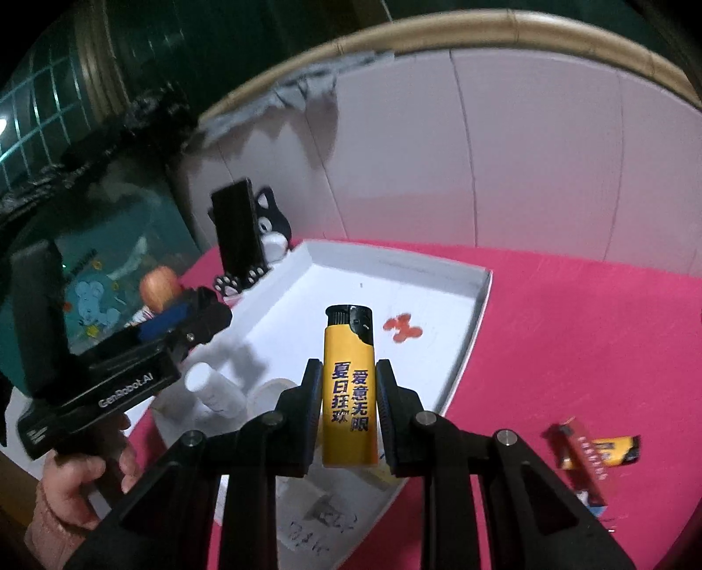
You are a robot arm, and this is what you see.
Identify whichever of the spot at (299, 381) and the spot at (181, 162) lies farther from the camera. the spot at (181, 162)
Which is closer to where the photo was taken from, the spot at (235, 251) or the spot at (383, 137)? the spot at (383, 137)
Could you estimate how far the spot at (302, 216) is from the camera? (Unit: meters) ~0.425m
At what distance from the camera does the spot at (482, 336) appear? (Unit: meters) ~0.233m
